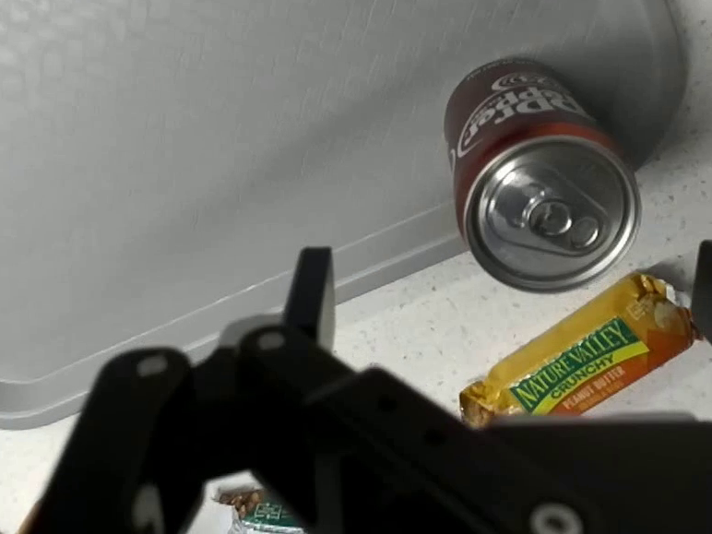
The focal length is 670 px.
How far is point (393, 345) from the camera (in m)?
0.356
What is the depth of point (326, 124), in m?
0.307
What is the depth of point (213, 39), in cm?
29.4
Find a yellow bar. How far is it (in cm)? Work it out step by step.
Pixel: (585, 350)
Edge pixels: (553, 326), (601, 402)
Span in pixels = √((601 - 553)² + (402 - 326)²) = 90 px
Actual span ≈ 4.3 cm
Distance from the camera = focal length · actual span / span in pixels = 670 · 4.3 / 90 = 32.0 cm
